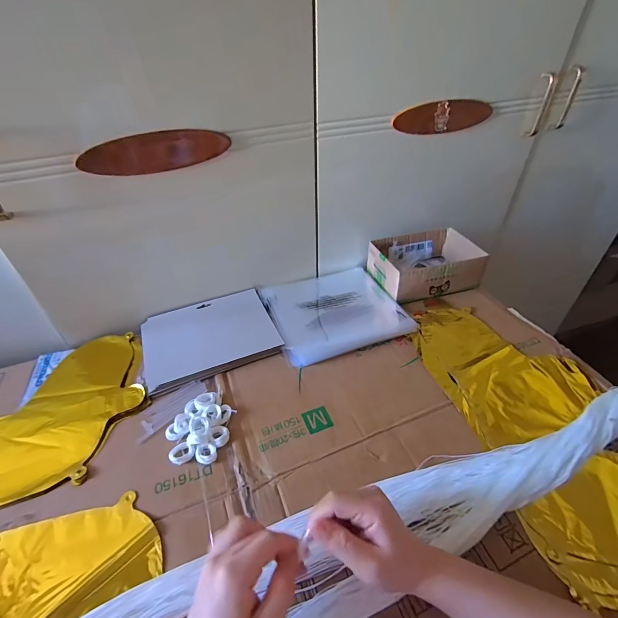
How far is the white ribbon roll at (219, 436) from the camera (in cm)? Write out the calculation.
Opposite edges: (219, 425), (219, 448)
True span: about 2.8 cm
Apparent span = 448 - 425 = 23 px
Focal length: about 340 px
Depth = focal length * true span / apparent span = 340 * 2.8 / 23 = 41.4 cm
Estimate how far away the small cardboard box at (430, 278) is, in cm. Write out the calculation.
Opposite edges: (369, 274), (489, 255)
True span: about 23.2 cm
Apparent span = sqrt((489 - 369)^2 + (274 - 255)^2) = 121 px
Depth = focal length * true span / apparent span = 340 * 23.2 / 121 = 65.2 cm
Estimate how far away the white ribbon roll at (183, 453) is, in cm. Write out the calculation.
Opposite edges: (168, 453), (194, 453)
True span: about 3.2 cm
Apparent span = 194 - 168 = 26 px
Depth = focal length * true span / apparent span = 340 * 3.2 / 26 = 41.8 cm
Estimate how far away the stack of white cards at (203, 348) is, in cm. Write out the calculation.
Opposite edges: (142, 373), (276, 326)
True span: about 23.1 cm
Apparent span = sqrt((276 - 142)^2 + (373 - 326)^2) = 142 px
Depth = focal length * true span / apparent span = 340 * 23.1 / 142 = 55.3 cm
